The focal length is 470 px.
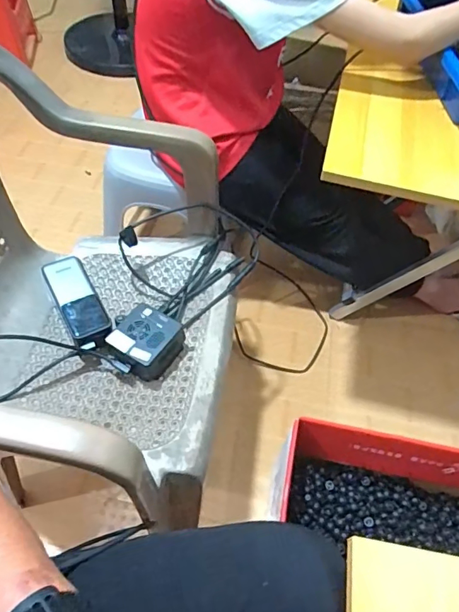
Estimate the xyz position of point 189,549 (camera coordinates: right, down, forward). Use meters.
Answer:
(-0.031, 0.190, 0.368)

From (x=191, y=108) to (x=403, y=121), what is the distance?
13.16 inches

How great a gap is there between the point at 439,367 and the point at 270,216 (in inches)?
19.86

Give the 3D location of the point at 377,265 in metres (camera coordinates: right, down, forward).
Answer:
(0.325, -0.088, 1.038)

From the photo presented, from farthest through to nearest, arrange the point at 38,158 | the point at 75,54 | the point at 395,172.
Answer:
the point at 75,54 → the point at 38,158 → the point at 395,172

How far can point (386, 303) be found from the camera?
1.113 m

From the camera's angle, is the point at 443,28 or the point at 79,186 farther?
the point at 79,186

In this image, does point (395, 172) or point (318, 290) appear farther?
point (318, 290)

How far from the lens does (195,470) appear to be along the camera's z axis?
541 millimetres

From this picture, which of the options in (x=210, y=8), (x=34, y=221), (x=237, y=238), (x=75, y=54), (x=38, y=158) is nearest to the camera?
(x=210, y=8)

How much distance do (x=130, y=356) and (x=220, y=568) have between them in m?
0.314

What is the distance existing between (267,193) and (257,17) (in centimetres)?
29.9

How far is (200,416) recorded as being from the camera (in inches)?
22.98

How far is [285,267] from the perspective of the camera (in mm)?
1161

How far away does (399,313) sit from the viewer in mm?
1104

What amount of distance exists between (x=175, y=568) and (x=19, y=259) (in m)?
0.487

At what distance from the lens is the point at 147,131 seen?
613 mm

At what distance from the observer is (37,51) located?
71.93 inches

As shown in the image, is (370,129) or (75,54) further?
(75,54)

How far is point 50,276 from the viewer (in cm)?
65.3

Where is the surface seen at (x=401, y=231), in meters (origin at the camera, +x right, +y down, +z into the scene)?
(0.398, -0.172, 1.093)

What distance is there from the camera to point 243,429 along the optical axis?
0.910 metres

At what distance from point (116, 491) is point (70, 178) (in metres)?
0.864
